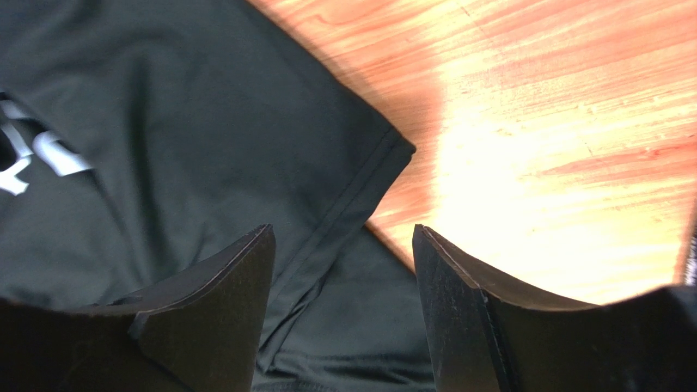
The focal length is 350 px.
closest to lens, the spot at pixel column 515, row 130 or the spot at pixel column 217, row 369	spot at pixel column 217, row 369
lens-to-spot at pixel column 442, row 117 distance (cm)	17.1
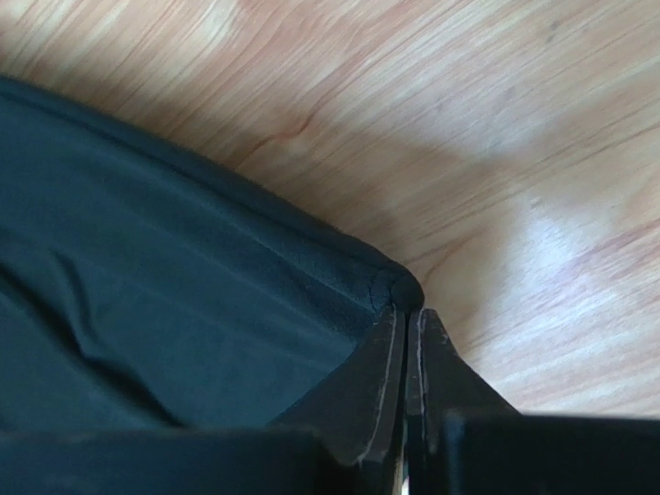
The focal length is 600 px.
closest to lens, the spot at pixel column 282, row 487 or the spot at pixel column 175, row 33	spot at pixel column 282, row 487
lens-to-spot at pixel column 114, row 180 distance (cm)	24.5
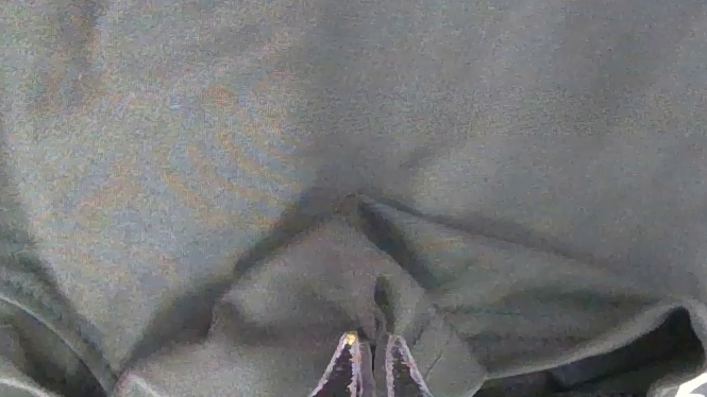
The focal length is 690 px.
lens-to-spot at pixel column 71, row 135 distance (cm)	15.1
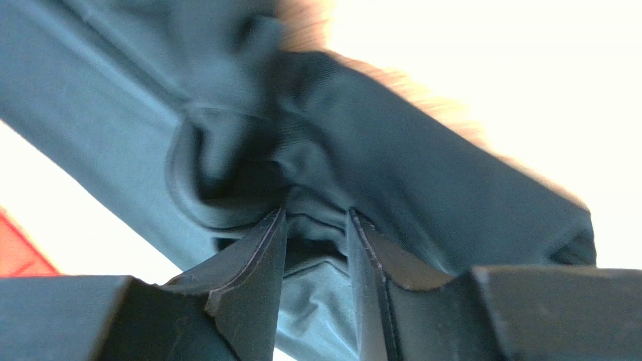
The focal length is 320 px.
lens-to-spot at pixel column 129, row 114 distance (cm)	17.7
